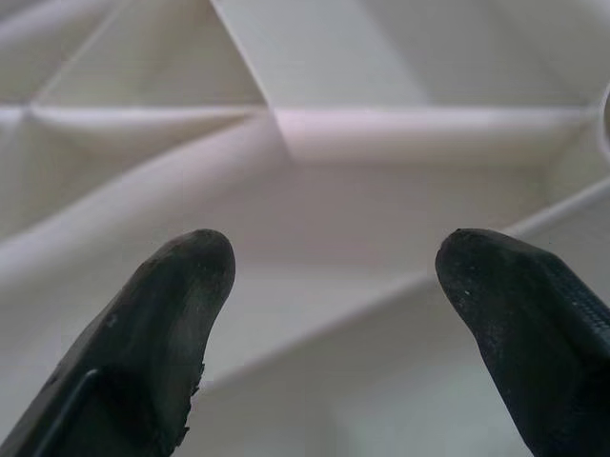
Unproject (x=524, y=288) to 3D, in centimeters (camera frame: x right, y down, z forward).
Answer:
(3.7, 1.0, 6.7)

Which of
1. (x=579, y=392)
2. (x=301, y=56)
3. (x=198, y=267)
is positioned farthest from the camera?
(x=301, y=56)

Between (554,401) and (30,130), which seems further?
(30,130)

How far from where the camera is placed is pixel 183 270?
0.239ft

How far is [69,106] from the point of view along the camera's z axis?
0.608 feet

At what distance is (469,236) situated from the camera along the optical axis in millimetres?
88

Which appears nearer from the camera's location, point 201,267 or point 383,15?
point 201,267

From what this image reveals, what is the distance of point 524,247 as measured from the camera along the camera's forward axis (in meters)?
0.075

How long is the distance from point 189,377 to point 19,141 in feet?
0.581

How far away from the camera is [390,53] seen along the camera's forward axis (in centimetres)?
16.6

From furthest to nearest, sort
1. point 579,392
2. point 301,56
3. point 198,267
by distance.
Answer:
point 301,56 > point 198,267 > point 579,392

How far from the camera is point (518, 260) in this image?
0.230 ft

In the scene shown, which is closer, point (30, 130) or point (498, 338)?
point (498, 338)

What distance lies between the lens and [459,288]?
0.092m

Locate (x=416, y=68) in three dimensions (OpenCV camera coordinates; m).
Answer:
(0.043, -0.066, 0.158)

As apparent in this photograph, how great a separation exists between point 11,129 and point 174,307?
7.28 inches

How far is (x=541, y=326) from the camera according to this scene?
63 mm

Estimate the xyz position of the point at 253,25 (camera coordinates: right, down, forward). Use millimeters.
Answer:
(-28, -102, 191)

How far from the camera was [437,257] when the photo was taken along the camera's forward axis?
0.100m

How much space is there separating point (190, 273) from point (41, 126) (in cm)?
16.4

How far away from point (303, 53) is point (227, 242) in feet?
0.366
